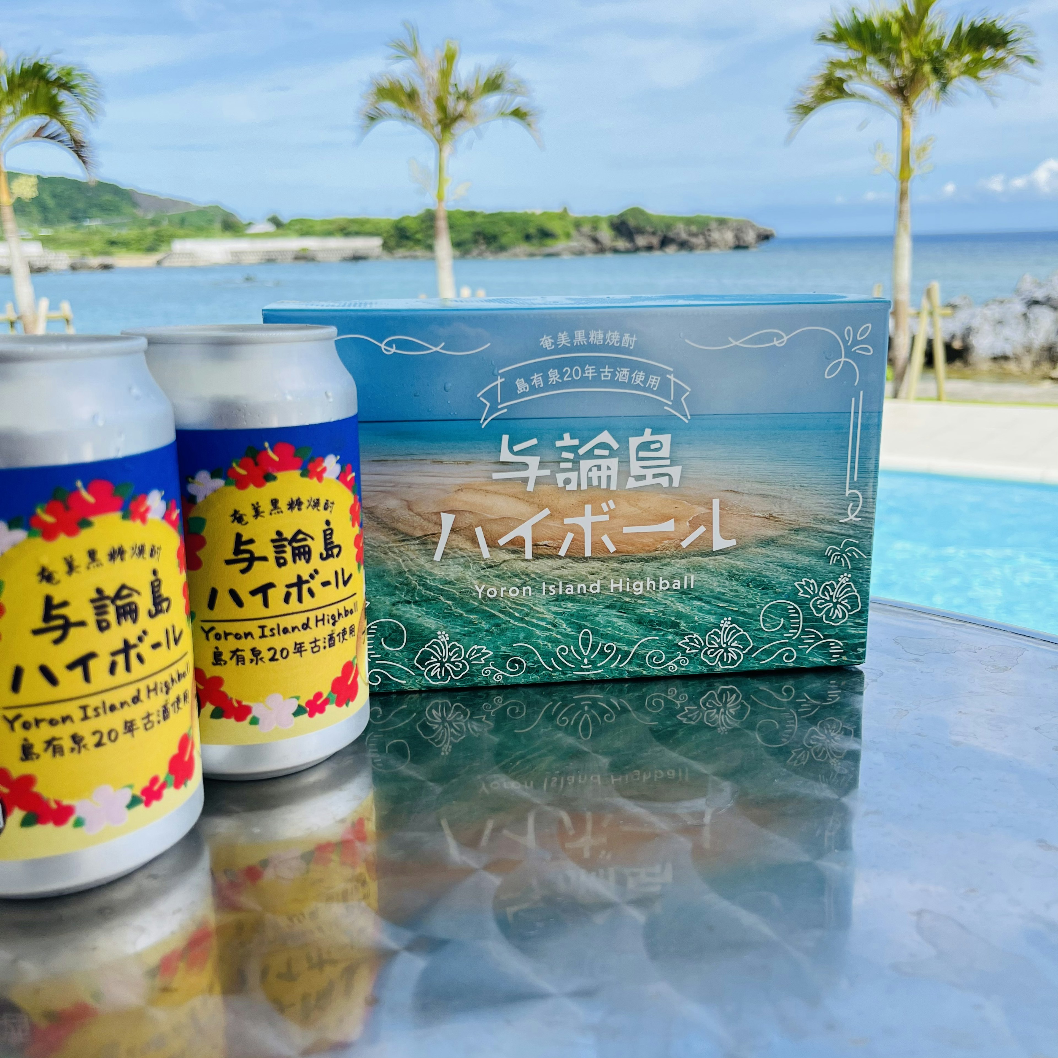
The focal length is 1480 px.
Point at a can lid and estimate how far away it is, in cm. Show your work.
Position in the image: (236, 334)
Edges: (122, 332), (335, 332)
Span in the image = 335 - 122 = 213 px
Actual span ≈ 5.7 cm
Distance = focal length * actual span / span in the image = 1480 * 5.7 / 213 = 39.6 cm
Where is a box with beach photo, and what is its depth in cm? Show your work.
Position in the image: (612, 482)
Edges: (366, 486), (874, 477)
Span in the image = sqrt((874 - 366)^2 + (486 - 477)^2) = 508 px
Actual span ≈ 16.4 cm
Distance = focal length * actual span / span in the image = 1480 * 16.4 / 508 = 47.8 cm
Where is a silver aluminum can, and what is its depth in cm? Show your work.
Position in the image: (270, 541)
Edges: (251, 325), (289, 772)
Span in the image = sqrt((289 - 251)^2 + (772 - 325)^2) = 449 px
Actual span ≈ 12.3 cm
Distance = focal length * actual span / span in the image = 1480 * 12.3 / 449 = 40.5 cm
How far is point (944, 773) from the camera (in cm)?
42.5
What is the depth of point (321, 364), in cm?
40.6
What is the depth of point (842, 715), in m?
0.463
